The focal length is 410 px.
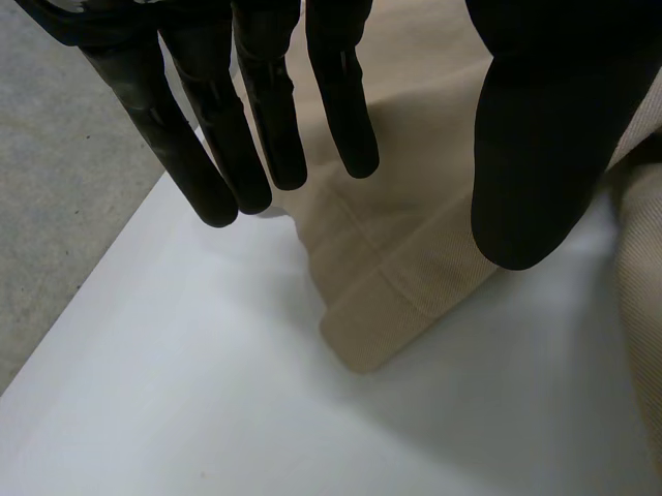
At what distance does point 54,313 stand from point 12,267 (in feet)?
0.217

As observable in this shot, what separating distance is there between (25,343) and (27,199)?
0.159 metres

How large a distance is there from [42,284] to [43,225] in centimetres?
6.6

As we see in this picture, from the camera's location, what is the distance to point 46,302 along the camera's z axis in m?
0.453

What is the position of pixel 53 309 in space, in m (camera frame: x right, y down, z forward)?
(-0.317, 0.066, 0.457)

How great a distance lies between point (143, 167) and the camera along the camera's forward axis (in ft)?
1.651

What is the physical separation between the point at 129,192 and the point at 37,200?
9.4 centimetres

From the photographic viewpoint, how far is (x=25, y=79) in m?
0.411

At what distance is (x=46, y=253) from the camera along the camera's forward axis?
0.448m

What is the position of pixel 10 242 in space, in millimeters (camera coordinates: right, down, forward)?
(-340, -10, 426)

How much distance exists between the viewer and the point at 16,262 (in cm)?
43.1

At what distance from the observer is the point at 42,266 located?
0.447 metres

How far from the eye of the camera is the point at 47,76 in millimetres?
423

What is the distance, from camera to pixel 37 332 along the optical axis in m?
0.451

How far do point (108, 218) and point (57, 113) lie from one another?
0.407 ft

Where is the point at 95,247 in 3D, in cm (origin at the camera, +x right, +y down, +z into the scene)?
(-28.0, -0.5, 47.8)

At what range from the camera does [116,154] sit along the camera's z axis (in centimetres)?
48.1
